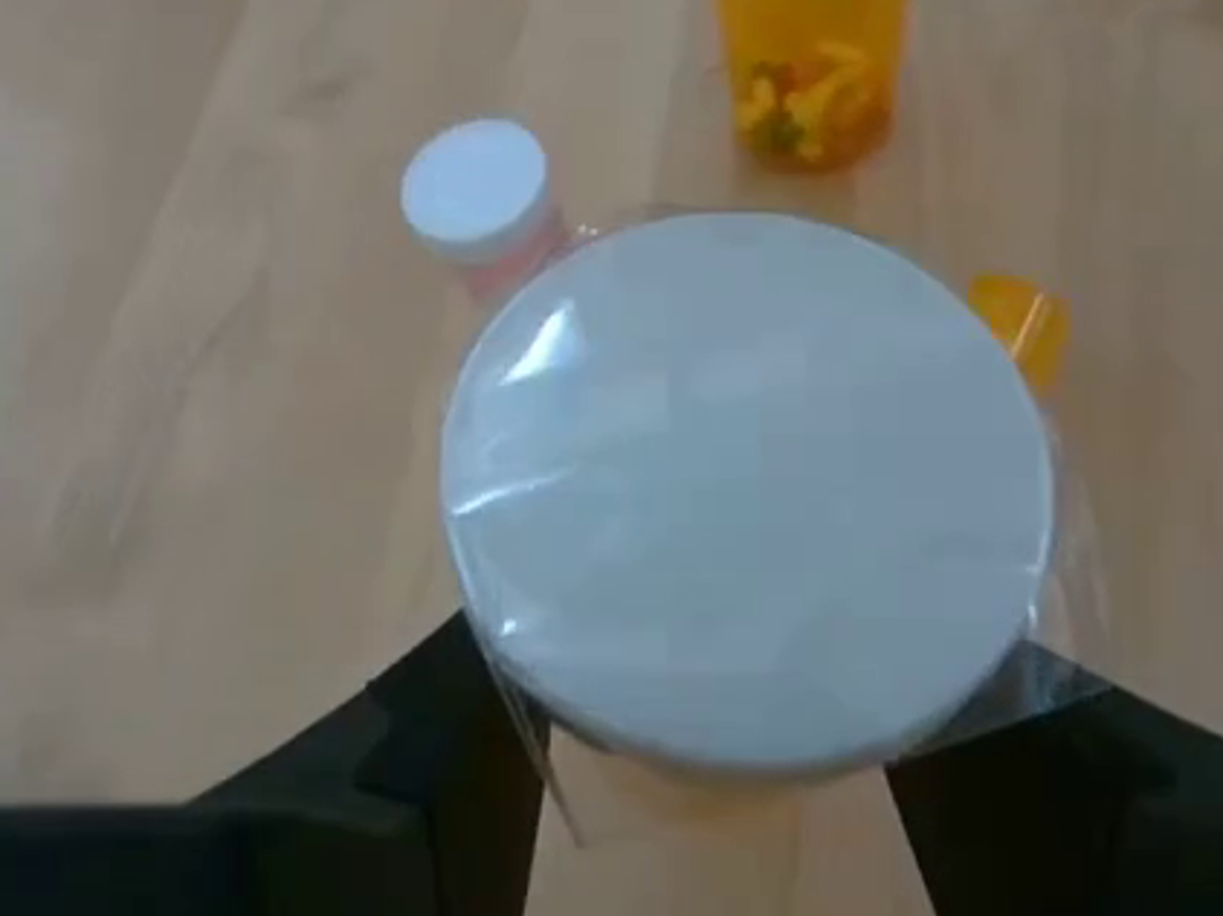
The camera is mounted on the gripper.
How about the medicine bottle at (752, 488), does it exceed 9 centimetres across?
nope
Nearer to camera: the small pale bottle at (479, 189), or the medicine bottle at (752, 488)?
the medicine bottle
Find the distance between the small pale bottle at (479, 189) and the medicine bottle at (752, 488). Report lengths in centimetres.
~11 centimetres
